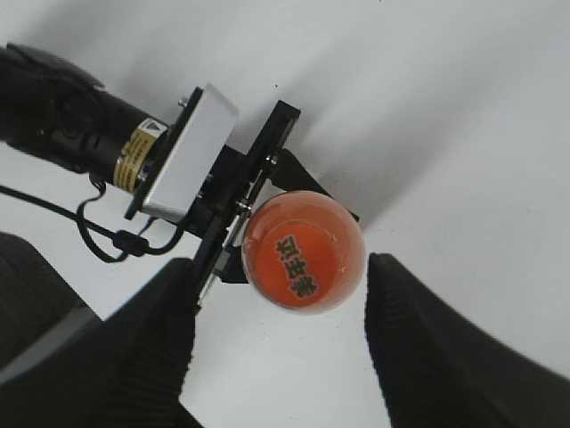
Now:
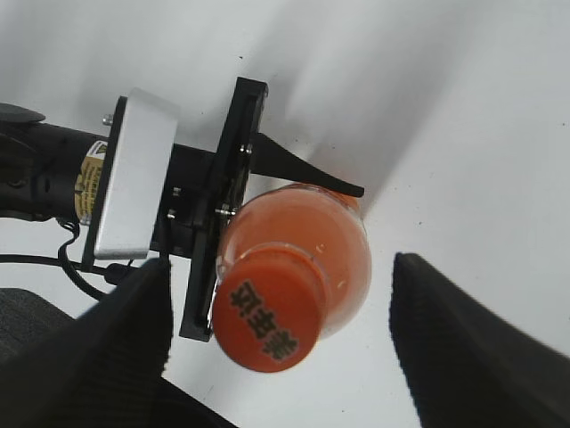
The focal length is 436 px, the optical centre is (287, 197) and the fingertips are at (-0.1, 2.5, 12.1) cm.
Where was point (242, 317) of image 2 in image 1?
[282, 261]
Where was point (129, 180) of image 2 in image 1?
[187, 152]
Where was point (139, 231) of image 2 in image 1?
[182, 198]
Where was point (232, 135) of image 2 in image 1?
[262, 144]
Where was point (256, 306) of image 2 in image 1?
[294, 255]
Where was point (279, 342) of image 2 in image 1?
[304, 284]
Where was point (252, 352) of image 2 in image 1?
[282, 288]
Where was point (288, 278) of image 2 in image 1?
[321, 239]
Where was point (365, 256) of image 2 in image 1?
[361, 256]
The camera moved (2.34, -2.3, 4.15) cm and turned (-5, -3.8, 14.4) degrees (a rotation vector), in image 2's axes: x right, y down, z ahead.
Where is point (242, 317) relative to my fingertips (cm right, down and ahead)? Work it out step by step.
In image 1: (282, 261)
Lens distortion: small
With the camera's turn undone = (282, 261) rotated by (5, 3.8, -14.4) degrees = (322, 219)
Shift in y = 219 - 317 = -98 px
Pixels from centre = 219 - 197 = 22 px
Depth = (focal length × move down - pixels from centre × move ahead) / shift = (436 × (-2.3) - 22 × 4.15) / (-98) = (-1002.8 - 91.3) / (-98) = -1094.1 / (-98) = 11.2 cm
Right of the camera = (x - centre x) × depth / focal length = (242 - 287) × 11.2 / 436 = -1.2 cm
Down from the camera = (y - centre y) × depth / focal length = (317 - 197) × 11.2 / 436 = 3.1 cm
From the fingertips = (right, down, depth) - fingertips = (-1.2, 3.1, 11.2) - (-0.1, 2.5, 12.1) = (-1.1, 0.6, -0.9) cm
If I closed now, would that point be between the fingertips? yes
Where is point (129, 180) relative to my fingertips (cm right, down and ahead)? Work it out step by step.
In image 1: (187, 152)
Lens distortion: small
With the camera's turn undone = (187, 152) rotated by (5, 3.8, -14.4) degrees = (203, 137)
Shift in x = 203 - 129 = 74 px
Pixels from centre = 203 - 287 = -84 px
Depth = (focal length × move right - pixels from centre × move ahead) / shift = (436 × 2.34 - (-84) × 4.15) / 74 = (1020.24 - (-348.6)) / 74 = 1368.84 / 74 = 18.5 cm
Right of the camera = (x - centre x) × depth / focal length = (129 - 287) × 18.5 / 436 = -6.7 cm
Down from the camera = (y - centre y) × depth / focal length = (180 - 197) × 18.5 / 436 = -0.7 cm
From the fingertips = (right, down, depth) - fingertips = (-6.7, -0.7, 18.5) - (-0.1, 2.5, 12.1) = (-6.6, -3.2, 6.4) cm
If I closed now, would that point be between the fingertips? no
